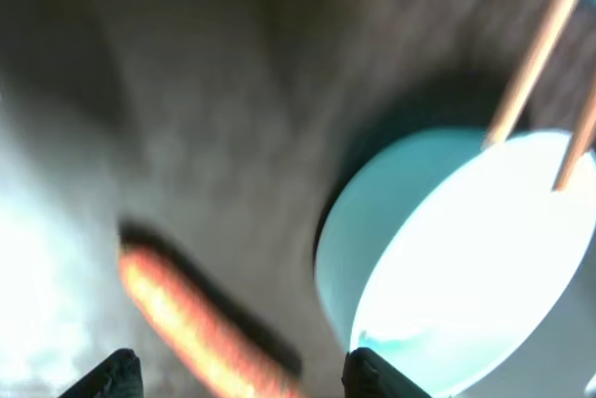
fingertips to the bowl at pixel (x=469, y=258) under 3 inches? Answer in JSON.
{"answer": false}
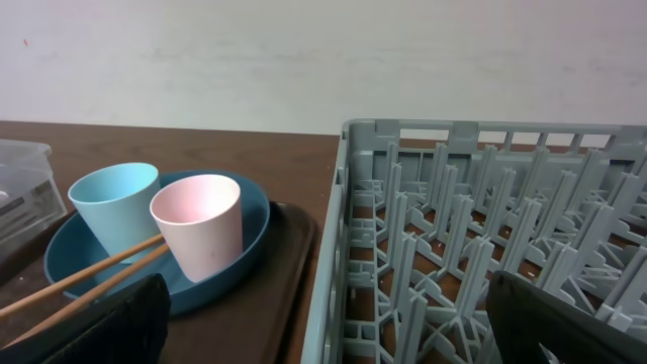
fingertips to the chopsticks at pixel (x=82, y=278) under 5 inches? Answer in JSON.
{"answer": false}
